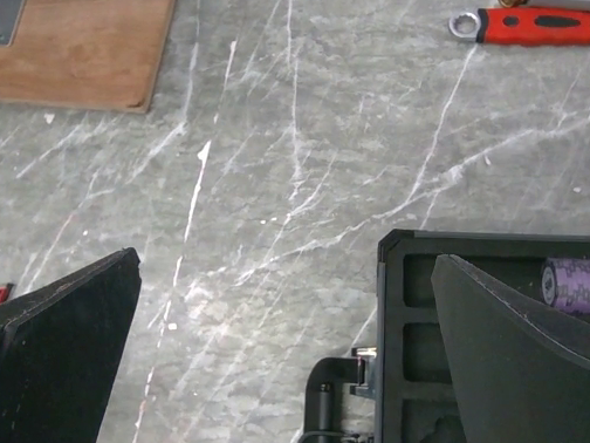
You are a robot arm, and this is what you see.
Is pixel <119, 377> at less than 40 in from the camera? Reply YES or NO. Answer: YES
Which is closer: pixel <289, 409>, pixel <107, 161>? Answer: Pixel <289, 409>
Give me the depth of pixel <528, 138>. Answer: About 17.5 in
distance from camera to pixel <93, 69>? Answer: About 20.4 in
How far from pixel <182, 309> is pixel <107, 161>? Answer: About 6.7 in
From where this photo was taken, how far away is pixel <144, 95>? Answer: About 19.8 in
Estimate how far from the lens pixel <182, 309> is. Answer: About 18.0 in
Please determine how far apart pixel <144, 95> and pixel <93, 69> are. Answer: About 2.7 in
